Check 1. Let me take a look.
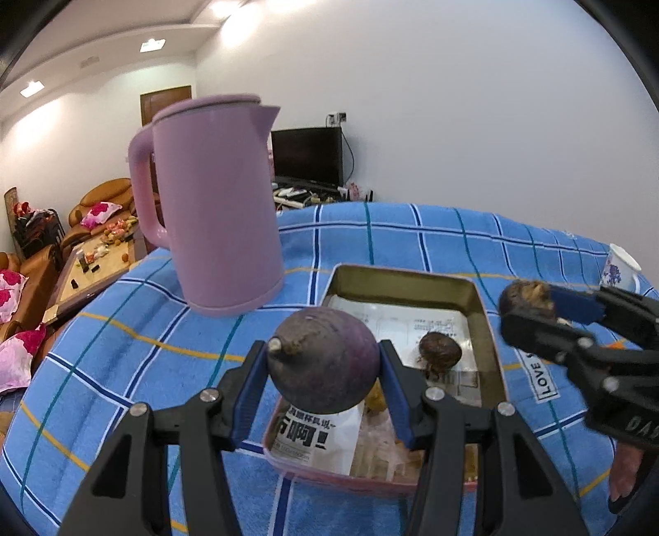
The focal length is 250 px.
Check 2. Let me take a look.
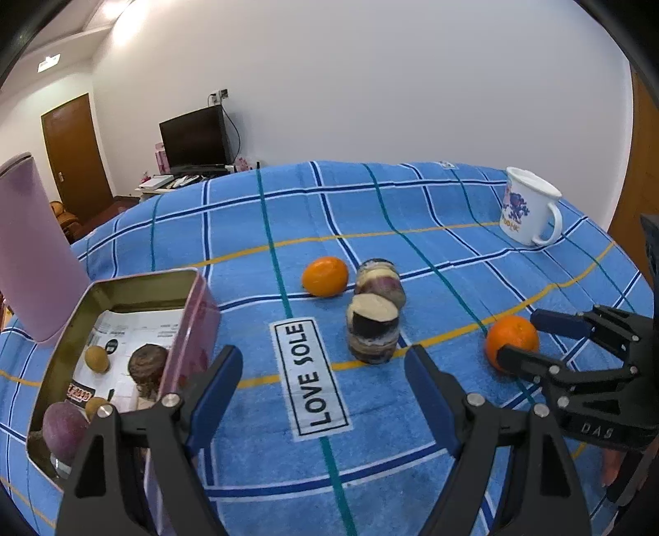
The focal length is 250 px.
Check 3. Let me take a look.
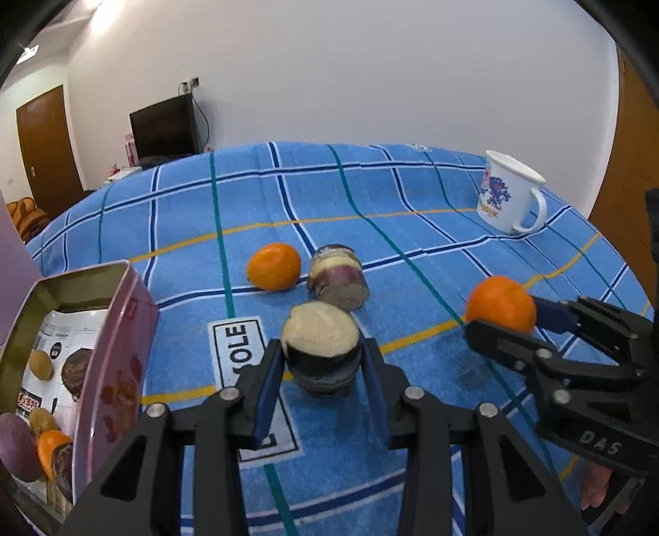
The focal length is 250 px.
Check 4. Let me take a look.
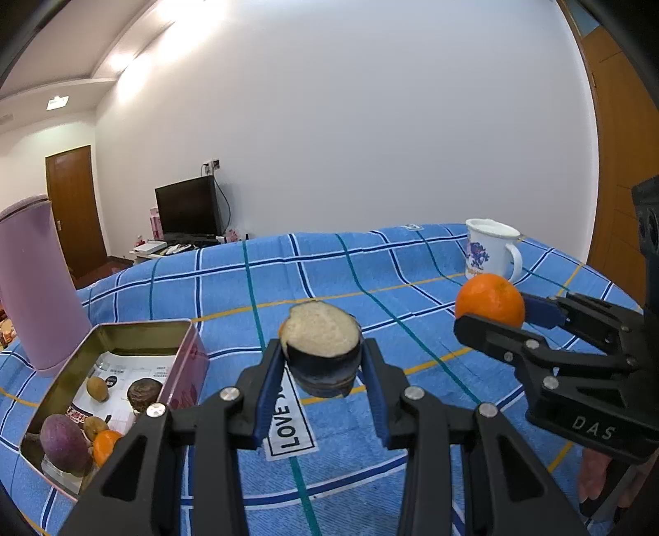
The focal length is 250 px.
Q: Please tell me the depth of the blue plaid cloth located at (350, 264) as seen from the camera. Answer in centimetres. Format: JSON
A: {"answer_cm": 38.8}
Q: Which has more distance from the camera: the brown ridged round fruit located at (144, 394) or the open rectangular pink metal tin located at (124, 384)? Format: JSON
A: {"answer": "open rectangular pink metal tin"}
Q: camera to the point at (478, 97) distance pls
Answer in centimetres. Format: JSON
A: {"answer_cm": 81.4}
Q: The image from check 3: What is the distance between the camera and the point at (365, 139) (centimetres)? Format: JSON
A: {"answer_cm": 111.0}
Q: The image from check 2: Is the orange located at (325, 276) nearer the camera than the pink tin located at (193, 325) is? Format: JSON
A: {"answer": false}
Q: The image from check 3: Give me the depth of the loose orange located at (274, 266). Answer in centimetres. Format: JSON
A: {"answer_cm": 17.6}
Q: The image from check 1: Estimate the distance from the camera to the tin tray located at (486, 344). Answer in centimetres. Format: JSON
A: {"answer_cm": 17.6}
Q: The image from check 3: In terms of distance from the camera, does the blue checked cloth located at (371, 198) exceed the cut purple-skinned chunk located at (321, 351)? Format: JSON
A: {"answer": true}
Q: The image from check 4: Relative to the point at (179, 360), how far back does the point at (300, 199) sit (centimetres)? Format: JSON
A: {"answer_cm": 128.0}
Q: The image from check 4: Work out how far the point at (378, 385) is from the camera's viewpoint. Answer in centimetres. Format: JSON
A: {"answer_cm": 8.4}
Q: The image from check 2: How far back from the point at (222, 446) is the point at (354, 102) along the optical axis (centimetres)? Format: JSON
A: {"answer_cm": 91.7}
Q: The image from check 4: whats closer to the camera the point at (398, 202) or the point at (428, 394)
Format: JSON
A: {"answer": "point at (428, 394)"}
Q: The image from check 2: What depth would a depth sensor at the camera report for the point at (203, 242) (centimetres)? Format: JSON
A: {"answer_cm": 27.8}
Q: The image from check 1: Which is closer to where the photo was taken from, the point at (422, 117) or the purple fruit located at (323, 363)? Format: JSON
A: {"answer": "purple fruit located at (323, 363)"}
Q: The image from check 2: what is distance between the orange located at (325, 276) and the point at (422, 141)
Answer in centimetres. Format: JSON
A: {"answer_cm": 118.0}
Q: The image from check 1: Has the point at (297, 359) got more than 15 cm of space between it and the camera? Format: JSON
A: {"answer": false}
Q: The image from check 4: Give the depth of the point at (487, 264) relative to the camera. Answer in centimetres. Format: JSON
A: {"answer_cm": 33.3}
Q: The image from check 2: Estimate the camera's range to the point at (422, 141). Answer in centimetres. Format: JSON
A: {"answer_cm": 103.3}
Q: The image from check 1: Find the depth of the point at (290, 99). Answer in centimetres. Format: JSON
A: {"answer_cm": 174.8}
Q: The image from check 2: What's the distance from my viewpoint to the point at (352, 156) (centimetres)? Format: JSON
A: {"answer_cm": 125.1}
